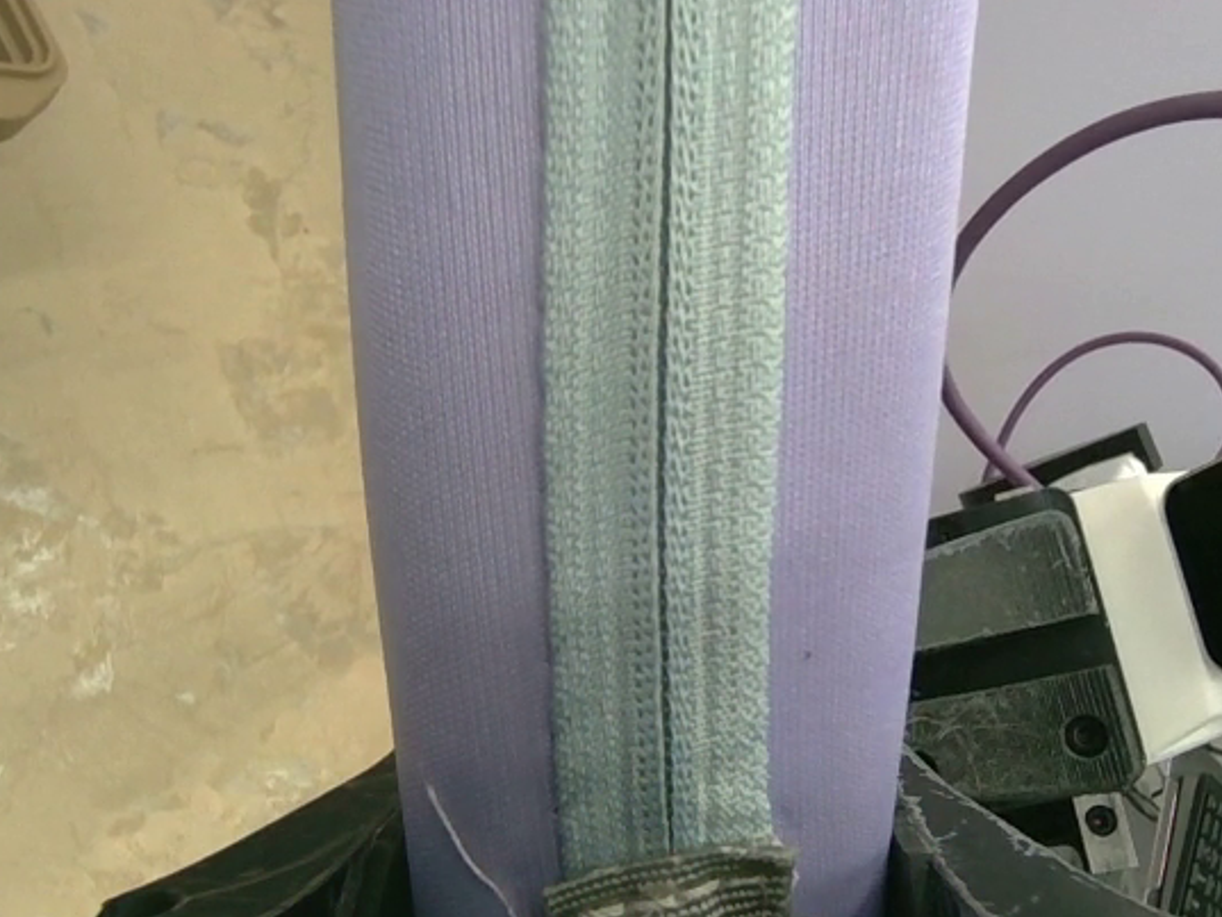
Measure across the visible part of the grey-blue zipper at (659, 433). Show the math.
Real size ≈ 1.6 cm
Edges: (547, 433), (777, 435)
Apparent size = √((777 − 547)² + (435 − 433)²) = 230 px
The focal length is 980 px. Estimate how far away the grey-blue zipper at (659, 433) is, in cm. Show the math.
Distance = focal length × real size / apparent size = 980 × 1.6 / 230 = 6.8 cm
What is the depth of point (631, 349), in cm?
6.5
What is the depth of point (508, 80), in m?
0.061
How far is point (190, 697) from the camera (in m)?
0.544
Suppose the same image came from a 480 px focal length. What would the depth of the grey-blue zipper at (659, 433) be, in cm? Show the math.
Distance = focal length × real size / apparent size = 480 × 1.6 / 230 = 3.3 cm
